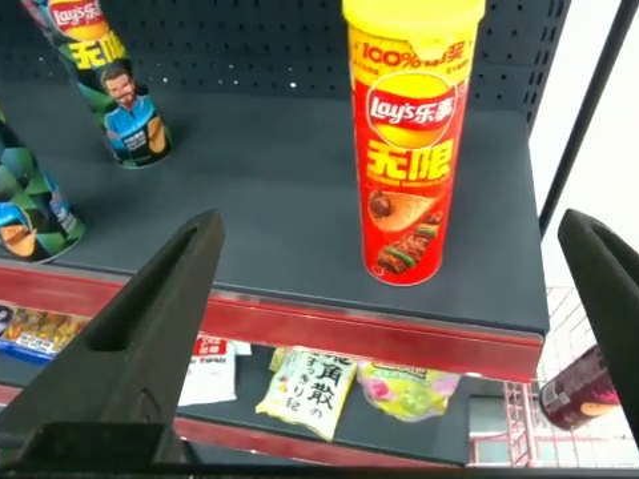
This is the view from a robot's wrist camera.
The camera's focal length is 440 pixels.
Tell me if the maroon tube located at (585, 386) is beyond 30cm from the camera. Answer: Yes.
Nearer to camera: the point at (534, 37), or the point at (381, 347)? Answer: The point at (381, 347).
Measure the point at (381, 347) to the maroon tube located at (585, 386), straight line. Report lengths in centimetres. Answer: About 31.5cm.
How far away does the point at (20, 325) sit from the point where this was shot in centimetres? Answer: About 86.0cm.
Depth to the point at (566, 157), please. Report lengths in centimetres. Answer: About 72.9cm.
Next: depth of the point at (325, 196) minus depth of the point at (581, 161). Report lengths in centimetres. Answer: About -33.9cm.
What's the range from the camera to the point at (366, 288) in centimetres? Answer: About 34.7cm.
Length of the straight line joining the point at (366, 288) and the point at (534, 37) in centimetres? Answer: About 31.8cm.
